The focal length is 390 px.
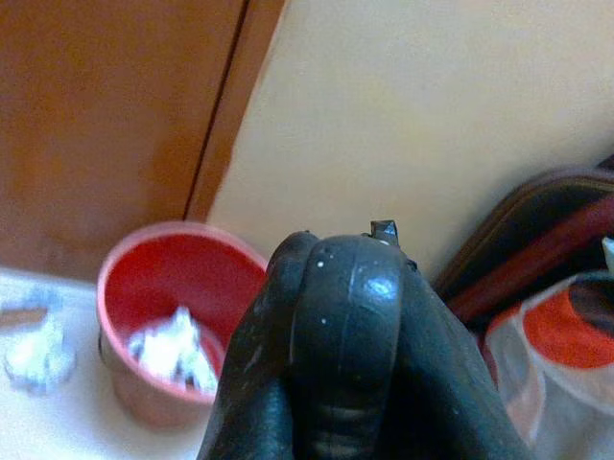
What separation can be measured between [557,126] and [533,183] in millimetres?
84

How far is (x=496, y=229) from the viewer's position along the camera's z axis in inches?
24.80

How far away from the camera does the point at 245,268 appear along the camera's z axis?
0.693 metres

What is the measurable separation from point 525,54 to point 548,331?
383 mm

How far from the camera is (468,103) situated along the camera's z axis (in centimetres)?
51.9

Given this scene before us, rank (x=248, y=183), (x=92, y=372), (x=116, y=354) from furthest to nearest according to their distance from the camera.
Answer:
1. (x=92, y=372)
2. (x=248, y=183)
3. (x=116, y=354)

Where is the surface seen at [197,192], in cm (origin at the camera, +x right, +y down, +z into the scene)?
(-18.0, -5.2, 62.6)

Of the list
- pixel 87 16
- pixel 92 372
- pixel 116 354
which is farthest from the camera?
pixel 92 372

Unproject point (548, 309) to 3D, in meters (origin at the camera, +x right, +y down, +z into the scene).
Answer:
(0.354, 0.126, 0.575)

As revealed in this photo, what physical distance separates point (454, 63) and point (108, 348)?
59.4 cm

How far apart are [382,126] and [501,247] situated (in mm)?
297

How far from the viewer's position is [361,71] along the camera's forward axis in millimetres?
483

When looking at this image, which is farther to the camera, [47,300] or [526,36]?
[47,300]

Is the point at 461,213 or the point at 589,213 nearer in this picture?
the point at 589,213

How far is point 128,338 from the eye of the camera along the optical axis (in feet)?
2.397

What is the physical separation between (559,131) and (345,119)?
0.310 m

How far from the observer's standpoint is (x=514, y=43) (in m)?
0.464

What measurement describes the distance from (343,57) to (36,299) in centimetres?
72.9

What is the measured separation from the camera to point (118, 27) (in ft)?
1.451

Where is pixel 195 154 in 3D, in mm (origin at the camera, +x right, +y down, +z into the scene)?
(-168, -103, 575)

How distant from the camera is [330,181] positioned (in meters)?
0.612

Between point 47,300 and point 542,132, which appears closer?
point 542,132

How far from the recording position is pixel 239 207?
655mm
